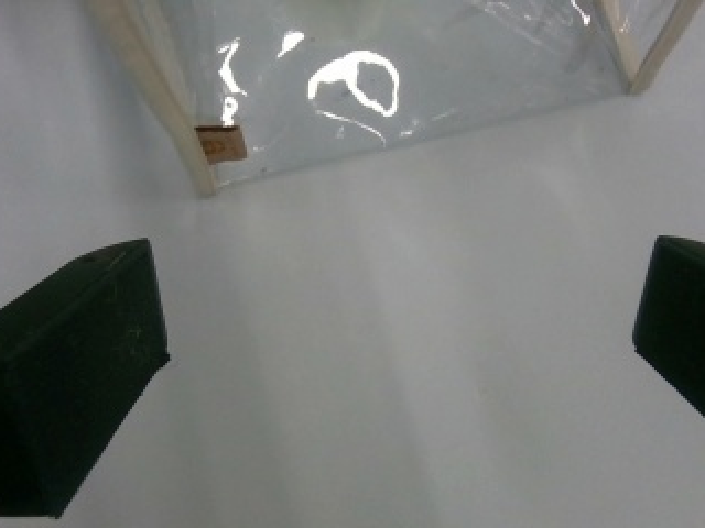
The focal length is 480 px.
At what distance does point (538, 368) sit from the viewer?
0.238 metres

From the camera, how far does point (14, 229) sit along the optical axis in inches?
9.50

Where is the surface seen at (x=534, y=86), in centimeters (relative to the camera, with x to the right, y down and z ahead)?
(10.1, -9.8, 26.2)

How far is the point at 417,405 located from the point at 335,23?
0.211 m

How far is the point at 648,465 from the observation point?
23.3cm

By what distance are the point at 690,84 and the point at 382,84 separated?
0.175 m

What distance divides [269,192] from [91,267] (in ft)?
0.577

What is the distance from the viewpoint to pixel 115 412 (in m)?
0.074

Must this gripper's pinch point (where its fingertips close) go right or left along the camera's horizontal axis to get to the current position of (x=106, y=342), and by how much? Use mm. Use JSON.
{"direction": "left", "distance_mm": 48}

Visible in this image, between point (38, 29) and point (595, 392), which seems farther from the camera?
point (38, 29)

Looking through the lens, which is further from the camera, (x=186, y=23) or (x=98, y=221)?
(x=186, y=23)

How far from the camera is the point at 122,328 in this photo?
0.248ft

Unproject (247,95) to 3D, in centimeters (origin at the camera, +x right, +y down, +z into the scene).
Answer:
(-5.6, -9.0, 25.7)

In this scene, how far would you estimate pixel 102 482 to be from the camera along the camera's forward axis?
8.84 inches

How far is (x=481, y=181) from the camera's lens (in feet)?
0.828

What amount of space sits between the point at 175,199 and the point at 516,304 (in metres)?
0.182

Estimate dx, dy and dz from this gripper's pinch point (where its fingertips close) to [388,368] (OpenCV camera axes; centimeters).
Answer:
(0.6, 4.5, 12.4)

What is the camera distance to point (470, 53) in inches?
10.42

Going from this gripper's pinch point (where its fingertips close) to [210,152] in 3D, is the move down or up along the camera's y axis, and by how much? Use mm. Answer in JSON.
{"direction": "up", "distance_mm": 53}

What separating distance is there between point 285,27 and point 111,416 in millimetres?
246

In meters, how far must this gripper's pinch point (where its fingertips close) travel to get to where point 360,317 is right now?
0.129

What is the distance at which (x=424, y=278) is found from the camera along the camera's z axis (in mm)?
244

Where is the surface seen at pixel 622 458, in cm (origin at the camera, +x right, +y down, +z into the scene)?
(13.4, 9.7, 23.3)

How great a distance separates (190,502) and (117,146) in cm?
18.0
